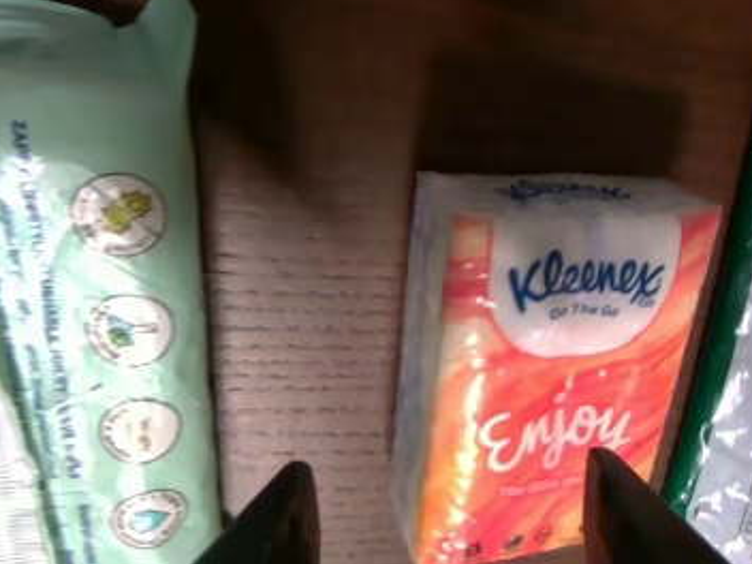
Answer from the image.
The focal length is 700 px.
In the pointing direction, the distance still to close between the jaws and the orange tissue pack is 27mm.
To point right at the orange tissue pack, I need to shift 19mm to the right and 27mm up.
